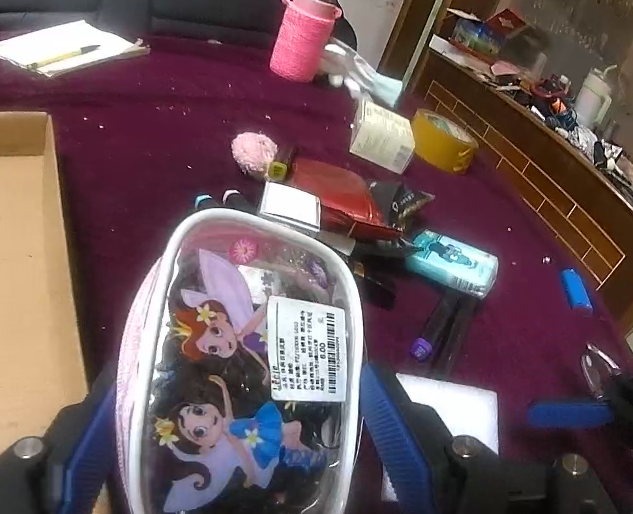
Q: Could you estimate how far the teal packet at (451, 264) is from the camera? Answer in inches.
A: Roughly 12.6 in.
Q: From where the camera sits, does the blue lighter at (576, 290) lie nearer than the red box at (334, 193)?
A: nope
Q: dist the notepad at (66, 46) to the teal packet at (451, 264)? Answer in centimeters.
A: ~57.3 cm
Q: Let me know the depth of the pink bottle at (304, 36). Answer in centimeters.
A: It's about 57.4 cm away.
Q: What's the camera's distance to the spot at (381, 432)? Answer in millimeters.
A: It's roughly 100 mm from the lens.
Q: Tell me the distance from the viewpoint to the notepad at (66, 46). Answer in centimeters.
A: It's about 43.9 cm away.
